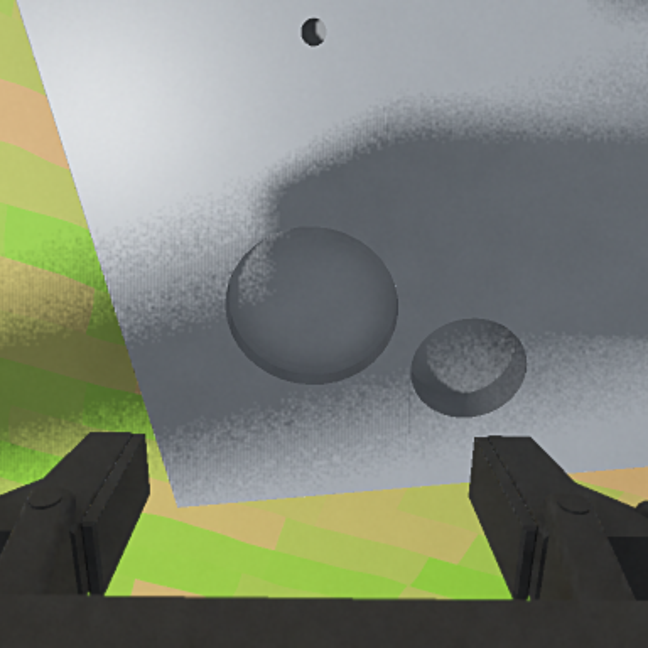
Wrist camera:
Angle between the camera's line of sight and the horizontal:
64 deg
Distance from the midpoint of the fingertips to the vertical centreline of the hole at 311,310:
0.003 meters
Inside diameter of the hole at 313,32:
0.006 meters
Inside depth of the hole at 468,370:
0.014 meters
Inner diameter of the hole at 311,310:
0.051 meters
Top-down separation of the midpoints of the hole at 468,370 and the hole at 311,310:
0.052 meters
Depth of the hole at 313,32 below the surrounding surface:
0.008 meters
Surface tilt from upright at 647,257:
90 deg
